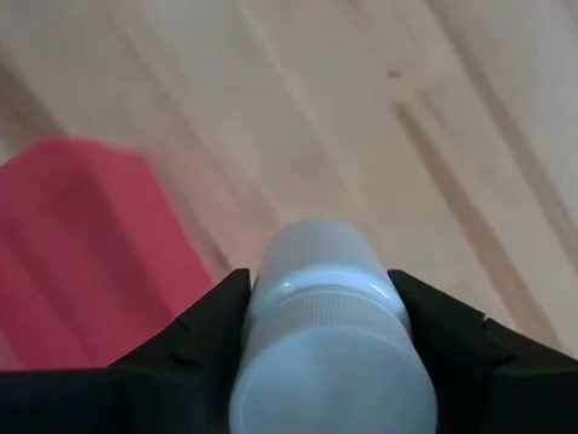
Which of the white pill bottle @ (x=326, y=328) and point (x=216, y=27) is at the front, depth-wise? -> The white pill bottle @ (x=326, y=328) is the nearer one.
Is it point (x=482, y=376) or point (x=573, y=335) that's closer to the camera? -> That's point (x=482, y=376).
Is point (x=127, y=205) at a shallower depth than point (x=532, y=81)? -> No.
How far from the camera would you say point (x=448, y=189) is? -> I'd estimate 9.2 in.
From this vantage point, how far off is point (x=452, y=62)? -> Close to 8.6 in.
